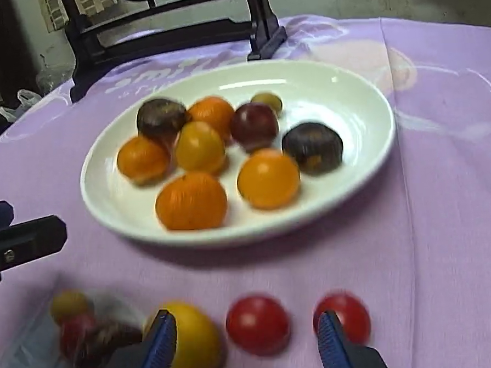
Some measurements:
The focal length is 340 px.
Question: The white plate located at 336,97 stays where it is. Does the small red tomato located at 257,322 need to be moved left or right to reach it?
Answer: right

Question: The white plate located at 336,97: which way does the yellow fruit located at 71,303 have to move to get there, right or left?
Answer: right

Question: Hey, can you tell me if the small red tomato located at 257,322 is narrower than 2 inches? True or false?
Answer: True.

